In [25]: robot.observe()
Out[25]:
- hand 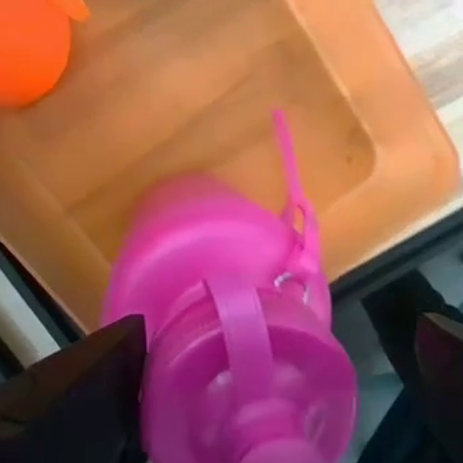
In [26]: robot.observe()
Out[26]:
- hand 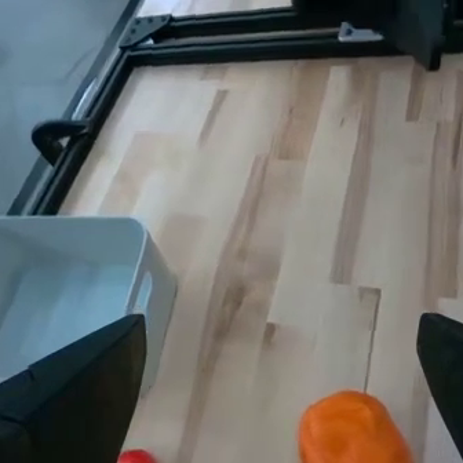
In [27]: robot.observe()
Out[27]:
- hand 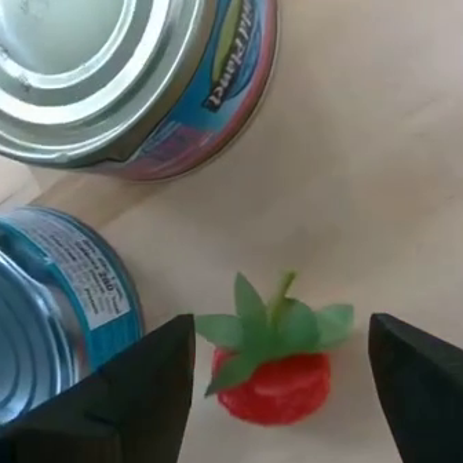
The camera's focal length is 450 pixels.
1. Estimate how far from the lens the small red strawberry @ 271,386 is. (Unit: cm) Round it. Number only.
12
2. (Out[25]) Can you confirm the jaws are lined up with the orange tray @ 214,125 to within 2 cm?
no
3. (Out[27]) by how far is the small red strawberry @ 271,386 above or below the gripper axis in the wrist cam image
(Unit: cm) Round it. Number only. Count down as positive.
2
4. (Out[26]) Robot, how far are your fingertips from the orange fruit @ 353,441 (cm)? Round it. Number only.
18
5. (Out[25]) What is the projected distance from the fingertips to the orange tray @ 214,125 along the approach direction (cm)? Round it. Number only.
16
